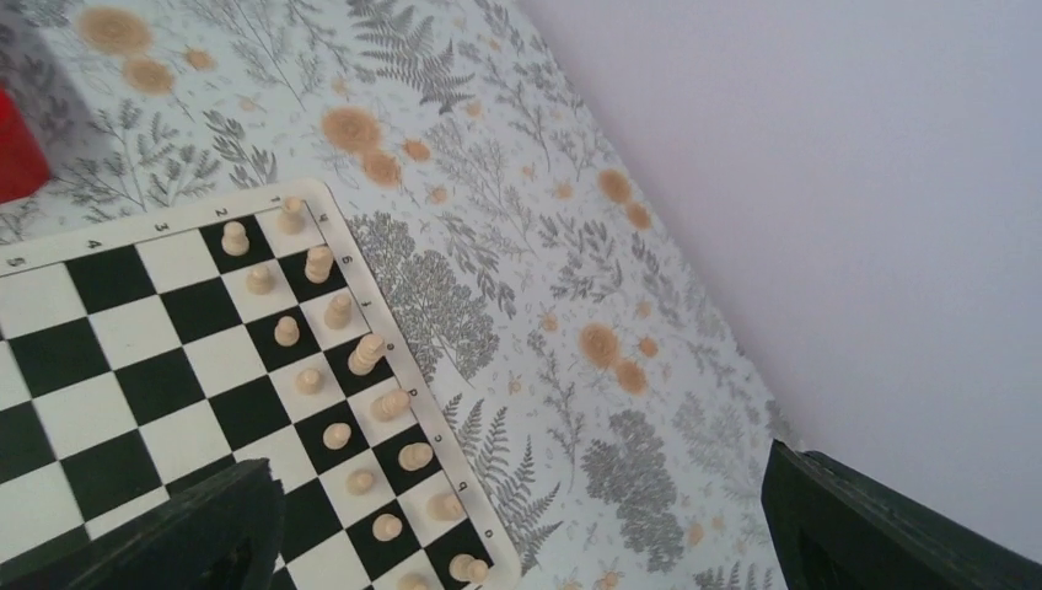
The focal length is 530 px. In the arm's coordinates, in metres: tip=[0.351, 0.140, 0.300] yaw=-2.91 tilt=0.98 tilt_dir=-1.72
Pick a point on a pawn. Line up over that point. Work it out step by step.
Pawn: at (388, 406)
Going straight down, the gripper lands at: (318, 526)
Offset right in the image ~ 0.033 m
Offset up in the image ~ 0.078 m
Image right, in the arm's axes = (cos(yaw), sin(yaw)) = (cos(-2.91), sin(-2.91)) = (-0.973, -0.230)
Image up, in the arm's axes = (-sin(yaw), cos(yaw)) = (0.230, -0.973)
Move = offset right * image right + offset up * image up = 0.033 * (-0.973, -0.230) + 0.078 * (0.230, -0.973) = (-0.014, -0.083) m
Goal = tip + move = (0.351, 0.140) + (-0.014, -0.083) = (0.337, 0.057) m
Distance to move = sqrt((-0.014)**2 + (-0.083)**2) = 0.084 m
Lined up already (within 0.02 m)? 0.084 >= 0.02, so no
